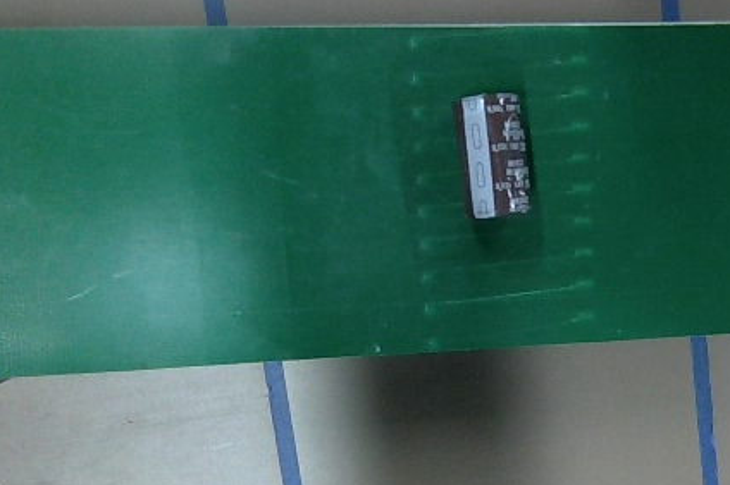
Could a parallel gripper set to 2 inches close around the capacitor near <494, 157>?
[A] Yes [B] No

A

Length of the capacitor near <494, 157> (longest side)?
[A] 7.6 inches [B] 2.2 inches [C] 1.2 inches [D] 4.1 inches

B

